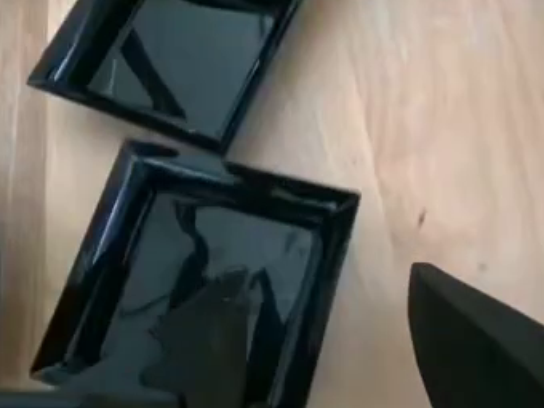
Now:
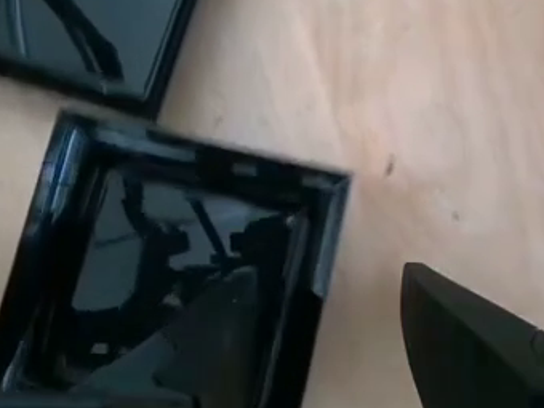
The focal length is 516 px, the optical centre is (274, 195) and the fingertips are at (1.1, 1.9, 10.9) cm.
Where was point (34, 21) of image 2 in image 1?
[127, 81]
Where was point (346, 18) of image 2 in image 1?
[394, 91]
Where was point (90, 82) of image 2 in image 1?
[179, 124]
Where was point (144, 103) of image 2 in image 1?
[219, 143]
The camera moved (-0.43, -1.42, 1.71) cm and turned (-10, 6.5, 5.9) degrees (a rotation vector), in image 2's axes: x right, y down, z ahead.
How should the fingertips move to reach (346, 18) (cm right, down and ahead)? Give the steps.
Same point in image 1: (394, 91)
Lens distortion: small
Corrected for the turn = (394, 91) rotated by (10, -6.5, -5.9) degrees = (322, -14)
Parallax in y = -14 − 18 = -32 px
Pixels from centre = -14 − 195 = -209 px
Depth = (focal length × move down − pixels from centre × move ahead) / parallax = (516 × (-1.42) − (-209) × 1.71) / (-32) = (-732.72 − (-357.39)) / (-32) = -375.33 / (-32) = 11.7 cm
Right of the camera = (x − centre x) × depth / focal length = (346 − 274) × 11.7 / 516 = 1.6 cm
Down from the camera = (y − centre y) × depth / focal length = (18 − 195) × 11.7 / 516 = -4.0 cm
From the fingertips = (right, down, depth) − fingertips = (1.6, -4.0, 11.7) − (1.1, 1.9, 10.9) = (0.5, -5.9, 0.8) cm
Between the fingers? no
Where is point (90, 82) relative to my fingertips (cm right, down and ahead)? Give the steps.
Same point in image 1: (179, 124)
Lens distortion: small
Corrected for the turn = (179, 124) rotated by (10, -6.5, -5.9) degrees = (100, 40)
Parallax in y = 40 − 82 = -42 px
Pixels from centre = 40 − 195 = -155 px
Depth = (focal length × move down − pixels from centre × move ahead) / parallax = (516 × (-1.42) − (-155) × 1.71) / (-42) = (-732.72 − (-265.05)) / (-42) = -467.67 / (-42) = 11.1 cm
Right of the camera = (x − centre x) × depth / focal length = (90 − 274) × 11.1 / 516 = -4.0 cm
Down from the camera = (y − centre y) × depth / focal length = (82 − 195) × 11.1 / 516 = -2.4 cm
From the fingertips = (right, down, depth) − fingertips = (-4.0, -2.4, 11.1) − (1.1, 1.9, 10.9) = (-5.1, -4.3, 0.2) cm
Between the fingers? no
